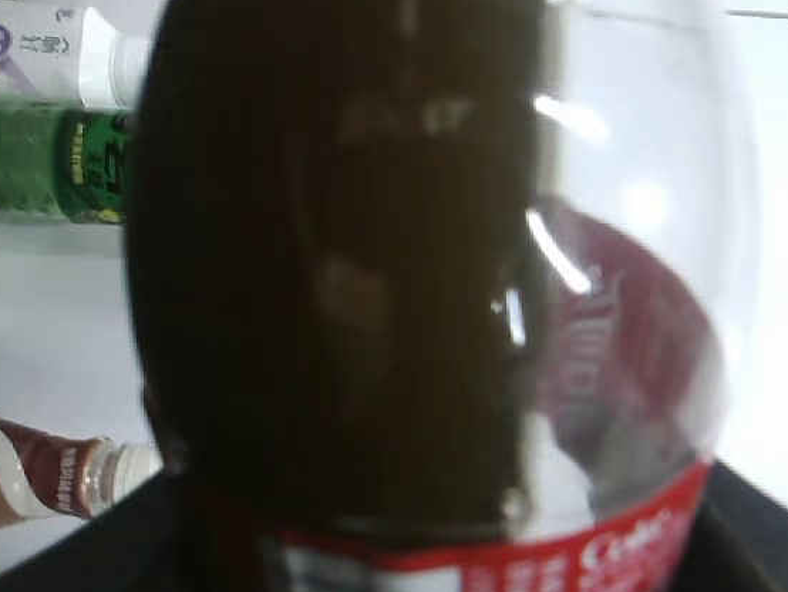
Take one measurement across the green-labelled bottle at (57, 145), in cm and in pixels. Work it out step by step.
Actual size ≈ 5.9 cm
Opposite edges: (54, 216), (60, 107)
Size in the image = √((60 − 54)² + (216 − 107)²) = 109 px
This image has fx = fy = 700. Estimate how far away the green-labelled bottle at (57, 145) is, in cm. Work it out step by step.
Distance from the camera = focal length × actual size / size in the image = 700 × 5.9 / 109 = 37.9 cm
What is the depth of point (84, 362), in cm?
46.6
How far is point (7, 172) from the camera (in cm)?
36.8
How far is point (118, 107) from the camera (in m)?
0.400
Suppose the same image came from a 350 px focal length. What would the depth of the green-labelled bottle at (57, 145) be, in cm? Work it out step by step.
Distance from the camera = focal length × actual size / size in the image = 350 × 5.9 / 109 = 18.9 cm
